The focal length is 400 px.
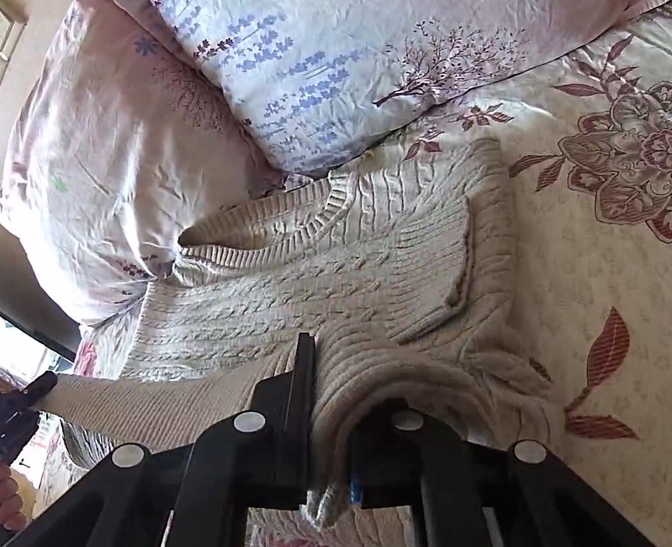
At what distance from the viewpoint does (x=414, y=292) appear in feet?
0.686

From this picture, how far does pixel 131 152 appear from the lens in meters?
0.350

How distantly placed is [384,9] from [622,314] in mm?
240

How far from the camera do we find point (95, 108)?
0.322 metres

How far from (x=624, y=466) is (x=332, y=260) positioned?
0.233m

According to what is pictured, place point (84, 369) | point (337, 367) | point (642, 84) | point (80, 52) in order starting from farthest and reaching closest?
1. point (84, 369)
2. point (80, 52)
3. point (642, 84)
4. point (337, 367)

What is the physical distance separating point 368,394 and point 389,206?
22.3 cm

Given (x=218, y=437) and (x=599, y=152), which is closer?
(x=218, y=437)

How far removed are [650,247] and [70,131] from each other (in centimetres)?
50.3

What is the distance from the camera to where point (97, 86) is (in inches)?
12.26

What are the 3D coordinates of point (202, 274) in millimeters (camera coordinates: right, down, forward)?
(-150, 3, 429)

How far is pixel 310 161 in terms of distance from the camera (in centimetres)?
36.5

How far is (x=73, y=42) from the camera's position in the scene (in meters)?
0.299

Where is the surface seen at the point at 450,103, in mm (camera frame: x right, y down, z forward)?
(103, -150, 319)

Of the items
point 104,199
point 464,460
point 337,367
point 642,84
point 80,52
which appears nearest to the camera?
point 464,460

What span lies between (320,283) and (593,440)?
0.207m

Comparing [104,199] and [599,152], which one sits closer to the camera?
[599,152]

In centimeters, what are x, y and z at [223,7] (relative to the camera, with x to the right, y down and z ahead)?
(-9.1, -21.3, 25.6)

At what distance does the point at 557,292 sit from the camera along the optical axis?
0.177m

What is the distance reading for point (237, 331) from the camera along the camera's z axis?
31.9cm

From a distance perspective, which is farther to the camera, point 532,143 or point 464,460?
point 532,143

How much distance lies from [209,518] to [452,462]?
0.151ft

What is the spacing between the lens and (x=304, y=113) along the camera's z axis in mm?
322
